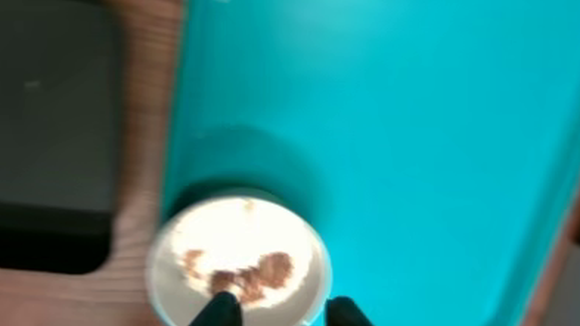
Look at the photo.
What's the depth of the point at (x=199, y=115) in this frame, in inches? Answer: About 13.0in.
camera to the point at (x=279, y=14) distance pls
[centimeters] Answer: About 31.3cm.
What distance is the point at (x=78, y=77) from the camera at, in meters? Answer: About 0.314m.
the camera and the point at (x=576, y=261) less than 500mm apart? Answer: Yes.
